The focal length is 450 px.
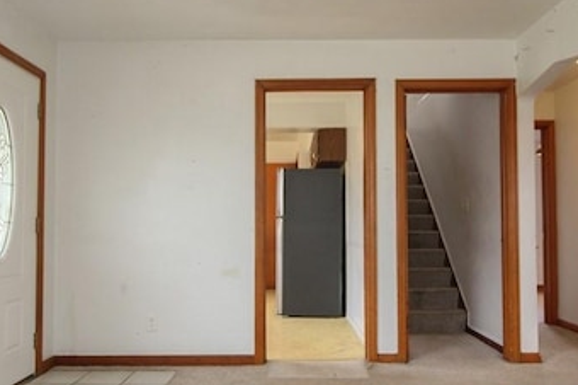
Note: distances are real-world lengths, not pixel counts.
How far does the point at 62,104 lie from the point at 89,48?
47cm

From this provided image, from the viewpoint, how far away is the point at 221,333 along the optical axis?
323cm

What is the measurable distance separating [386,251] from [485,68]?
155cm

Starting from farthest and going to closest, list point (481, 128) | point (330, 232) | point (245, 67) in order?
1. point (330, 232)
2. point (481, 128)
3. point (245, 67)

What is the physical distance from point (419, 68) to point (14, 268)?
311 centimetres

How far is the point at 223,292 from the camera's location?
3.26 metres

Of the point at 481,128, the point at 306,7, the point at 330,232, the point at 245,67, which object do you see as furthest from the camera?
the point at 330,232

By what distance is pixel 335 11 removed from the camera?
295cm

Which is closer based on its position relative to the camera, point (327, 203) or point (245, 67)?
point (245, 67)

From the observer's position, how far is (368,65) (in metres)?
3.45

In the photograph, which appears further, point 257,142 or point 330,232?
point 330,232

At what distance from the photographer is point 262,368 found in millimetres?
3093

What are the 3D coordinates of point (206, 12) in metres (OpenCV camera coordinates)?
(-0.53, -1.13, 2.98)

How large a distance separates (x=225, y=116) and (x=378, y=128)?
3.75ft

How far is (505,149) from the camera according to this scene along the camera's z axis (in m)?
3.45

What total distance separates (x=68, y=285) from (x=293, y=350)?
1.83 metres

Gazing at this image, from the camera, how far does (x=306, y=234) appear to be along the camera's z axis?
17.1 feet

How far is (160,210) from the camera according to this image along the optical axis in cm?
332

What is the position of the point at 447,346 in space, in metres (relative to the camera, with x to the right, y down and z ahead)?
(1.33, 1.30, 3.69)

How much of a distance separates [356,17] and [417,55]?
672mm

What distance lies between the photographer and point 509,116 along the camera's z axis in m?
3.45

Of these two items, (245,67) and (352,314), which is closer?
(245,67)

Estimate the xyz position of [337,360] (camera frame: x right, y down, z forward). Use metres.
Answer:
(0.37, 1.28, 3.31)
